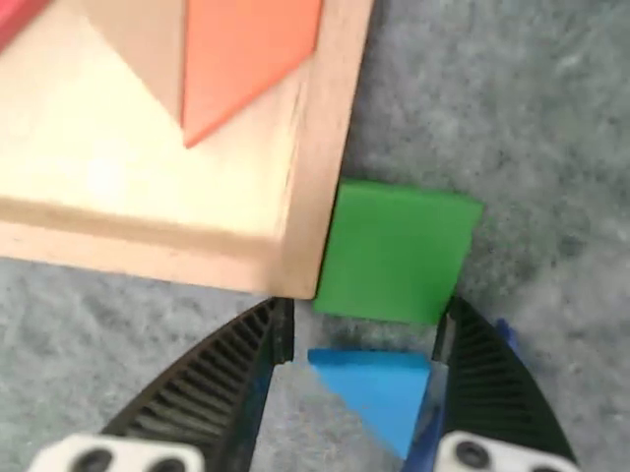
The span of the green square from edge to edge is 3.6 centimeters.
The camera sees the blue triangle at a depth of 13.1 centimeters.
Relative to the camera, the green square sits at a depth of 11.5 centimeters.
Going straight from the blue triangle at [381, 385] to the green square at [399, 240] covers 4.6 centimeters.
